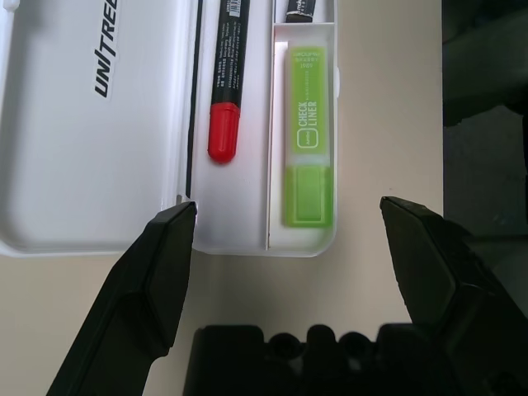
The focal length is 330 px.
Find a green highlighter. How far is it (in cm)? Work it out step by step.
Location: (308, 179)
Endpoints: (308, 45), (308, 227)
Span in pixels = 227 − 45 = 182 px
Real span ≈ 10.5 cm
Distance from the camera = focal length × real span / span in pixels = 330 × 10.5 / 182 = 19.0 cm
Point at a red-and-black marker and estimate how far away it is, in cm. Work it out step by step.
Location: (232, 33)
Endpoints: (214, 79), (242, 82)
Span in pixels = √((242 − 214)² + (82 − 79)²) = 28 px
Real span ≈ 1.6 cm
Distance from the camera = focal length × real span / span in pixels = 330 × 1.6 / 28 = 18.9 cm
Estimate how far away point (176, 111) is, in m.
0.183
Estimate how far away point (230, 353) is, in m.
0.061
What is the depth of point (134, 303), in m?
0.076
